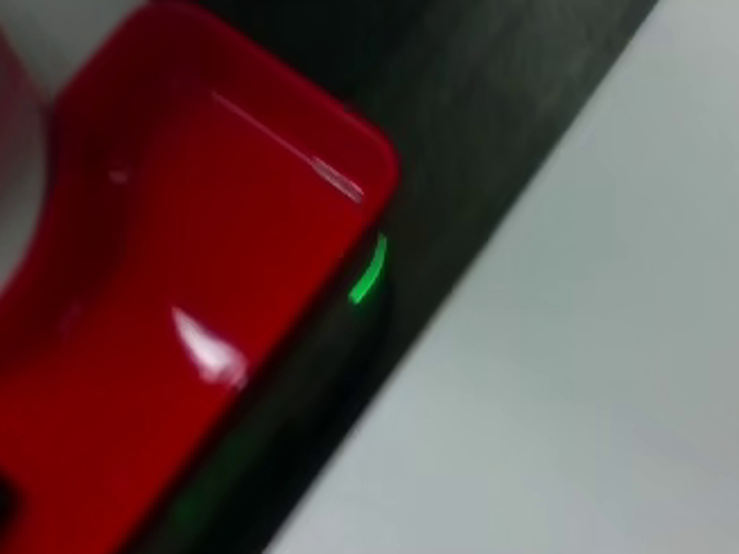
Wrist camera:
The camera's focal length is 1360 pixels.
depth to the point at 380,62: 105.1 cm
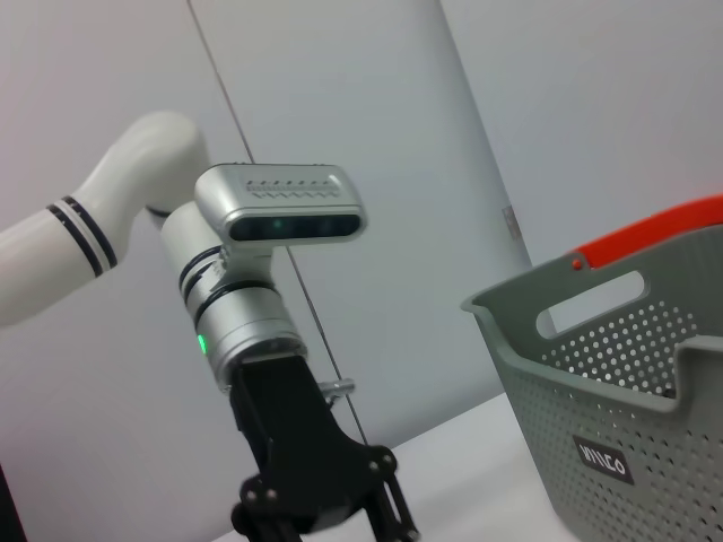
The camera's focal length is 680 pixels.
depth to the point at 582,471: 45.8 cm
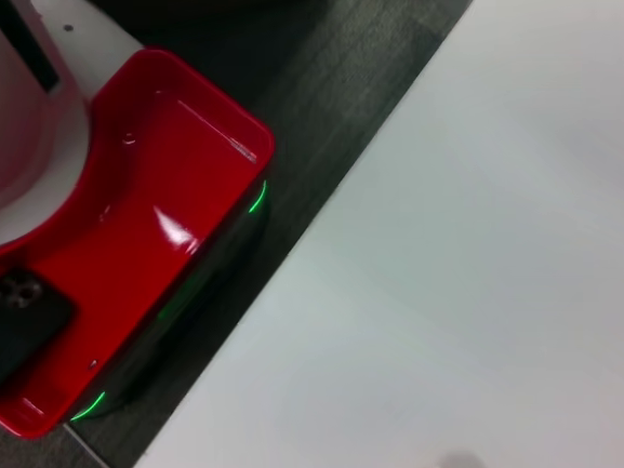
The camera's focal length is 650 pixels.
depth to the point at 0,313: 64.6 cm
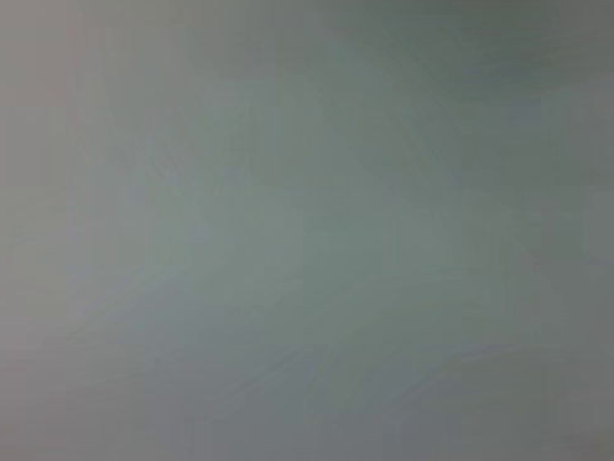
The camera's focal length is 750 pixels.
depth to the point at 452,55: 24.5 cm
